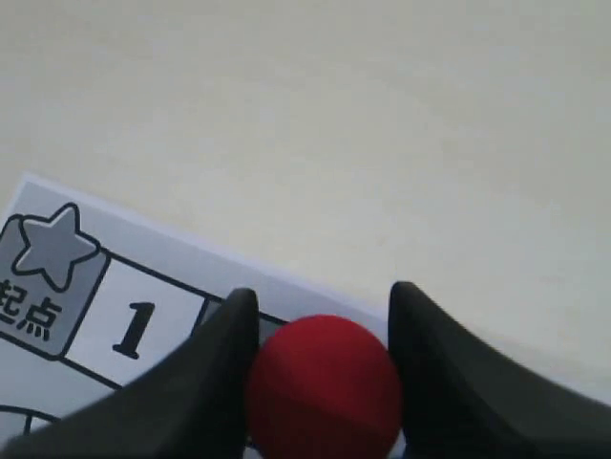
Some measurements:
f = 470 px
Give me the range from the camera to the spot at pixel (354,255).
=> 0.192 meters
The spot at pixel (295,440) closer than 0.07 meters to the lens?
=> No
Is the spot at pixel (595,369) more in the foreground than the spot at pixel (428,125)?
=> Yes
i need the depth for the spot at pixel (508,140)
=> 0.198 meters
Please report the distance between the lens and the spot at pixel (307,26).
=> 0.221 meters
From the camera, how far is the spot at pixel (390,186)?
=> 0.197 meters
